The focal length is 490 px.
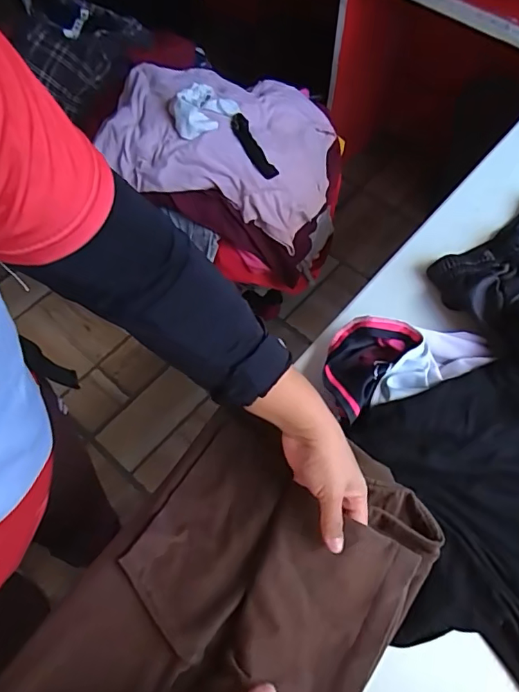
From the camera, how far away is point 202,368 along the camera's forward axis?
401 mm

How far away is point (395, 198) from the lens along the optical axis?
1.553 m

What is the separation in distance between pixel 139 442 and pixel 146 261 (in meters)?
1.037

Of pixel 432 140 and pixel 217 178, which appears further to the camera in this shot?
pixel 432 140

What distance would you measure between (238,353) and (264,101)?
843mm

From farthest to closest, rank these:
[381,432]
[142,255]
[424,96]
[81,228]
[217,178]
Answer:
[424,96] > [217,178] > [381,432] > [142,255] > [81,228]

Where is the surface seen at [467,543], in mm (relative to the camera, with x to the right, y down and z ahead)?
(207, 196, 490)

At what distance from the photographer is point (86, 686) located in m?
0.438

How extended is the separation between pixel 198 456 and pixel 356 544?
184 mm

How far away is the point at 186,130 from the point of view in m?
0.945

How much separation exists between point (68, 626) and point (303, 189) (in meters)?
0.836

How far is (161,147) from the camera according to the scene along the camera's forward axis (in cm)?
96.2

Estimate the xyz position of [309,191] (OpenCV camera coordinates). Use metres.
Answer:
(0.105, -0.323, 1.020)

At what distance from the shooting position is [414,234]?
68.7cm

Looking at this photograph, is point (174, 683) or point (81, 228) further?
point (174, 683)

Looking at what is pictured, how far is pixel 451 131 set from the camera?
1.402 metres

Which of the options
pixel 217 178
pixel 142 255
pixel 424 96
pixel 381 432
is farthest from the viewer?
pixel 424 96

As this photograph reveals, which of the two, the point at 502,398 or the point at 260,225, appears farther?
the point at 260,225

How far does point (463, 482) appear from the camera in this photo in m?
0.510

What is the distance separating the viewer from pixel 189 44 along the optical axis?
142.0cm

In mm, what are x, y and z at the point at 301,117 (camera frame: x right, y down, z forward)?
(94, -512, 1092)

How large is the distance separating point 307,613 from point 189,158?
0.803m

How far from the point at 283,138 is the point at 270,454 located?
2.594 ft
